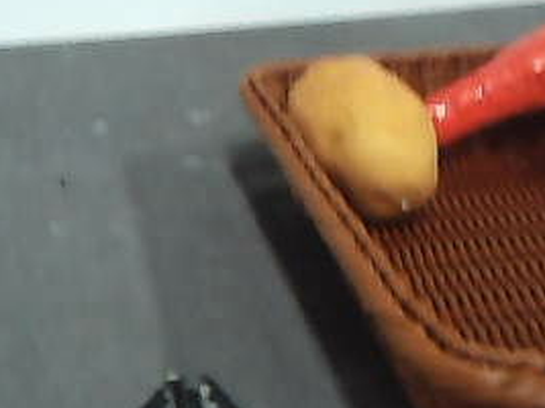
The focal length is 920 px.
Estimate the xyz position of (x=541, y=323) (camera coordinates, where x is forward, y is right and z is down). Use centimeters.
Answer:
(37.7, 10.6, 4.7)

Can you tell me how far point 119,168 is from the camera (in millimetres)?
528

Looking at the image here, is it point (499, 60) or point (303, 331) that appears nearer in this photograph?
point (303, 331)

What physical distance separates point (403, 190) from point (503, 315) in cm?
7.1

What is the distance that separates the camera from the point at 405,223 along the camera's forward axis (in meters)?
0.45

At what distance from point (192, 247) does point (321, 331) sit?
9.0cm

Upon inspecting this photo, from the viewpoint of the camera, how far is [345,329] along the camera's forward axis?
0.39 m

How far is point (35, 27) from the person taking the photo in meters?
0.74

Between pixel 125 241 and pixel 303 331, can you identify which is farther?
pixel 125 241

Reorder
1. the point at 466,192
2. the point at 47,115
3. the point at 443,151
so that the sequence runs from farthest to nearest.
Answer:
1. the point at 47,115
2. the point at 443,151
3. the point at 466,192

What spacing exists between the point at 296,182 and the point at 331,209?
30 mm

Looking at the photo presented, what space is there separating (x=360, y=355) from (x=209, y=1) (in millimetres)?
469

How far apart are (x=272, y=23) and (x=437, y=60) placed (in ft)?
1.00

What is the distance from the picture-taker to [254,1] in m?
0.79

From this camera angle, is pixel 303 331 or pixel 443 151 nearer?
pixel 303 331

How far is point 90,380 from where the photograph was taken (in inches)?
13.97

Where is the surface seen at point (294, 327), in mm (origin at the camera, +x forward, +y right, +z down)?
(390, 9, 52)

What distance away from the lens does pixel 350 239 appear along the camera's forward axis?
33.2 centimetres

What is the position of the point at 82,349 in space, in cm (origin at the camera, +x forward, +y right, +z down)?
(37.1, -7.7, 6.0)

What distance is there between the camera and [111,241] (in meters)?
0.45

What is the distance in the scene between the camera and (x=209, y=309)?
1.316 ft

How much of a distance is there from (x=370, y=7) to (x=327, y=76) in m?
0.39

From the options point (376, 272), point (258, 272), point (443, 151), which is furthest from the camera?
point (443, 151)
